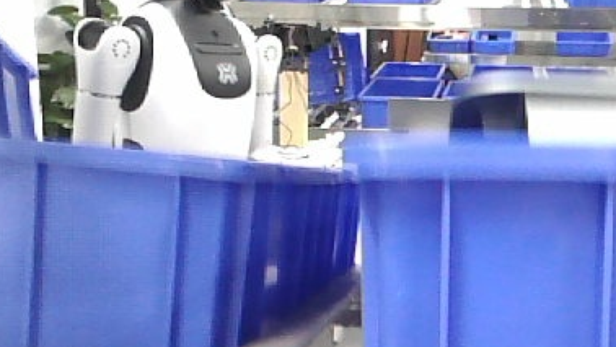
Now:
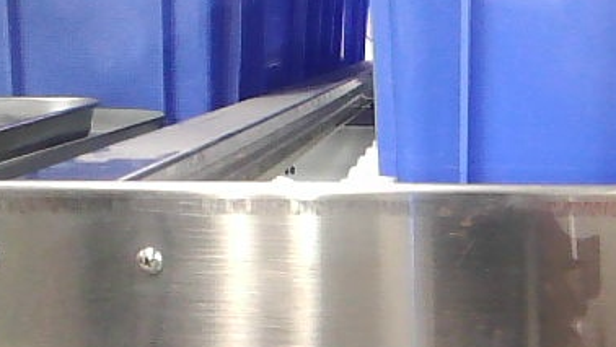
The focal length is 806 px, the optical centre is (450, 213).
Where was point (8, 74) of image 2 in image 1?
[26, 330]
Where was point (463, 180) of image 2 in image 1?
out of view
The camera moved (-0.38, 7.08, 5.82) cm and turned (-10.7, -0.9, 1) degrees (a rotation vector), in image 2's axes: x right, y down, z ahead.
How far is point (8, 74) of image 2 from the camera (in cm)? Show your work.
Match in image 1: (26, 330)
Lens distortion: small
With the camera's turn undone = (26, 330) rotated by (10.7, 0.9, -1) degrees = (47, 185)
Parallax in y = 185 - 74 = 111 px
Pixels from centre = 185 - 213 = -28 px
Depth = (focal length × move down - pixels from centre × move ahead) / parallax = (806 × 7.08 - (-28) × 5.82) / 111 = (5706.48 - (-162.96)) / 111 = 5869.44 / 111 = 52.9 cm
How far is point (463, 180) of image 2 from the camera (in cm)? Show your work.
Match in image 1: out of view, so can't triangulate
Depth by eye ≈ 29.3 cm
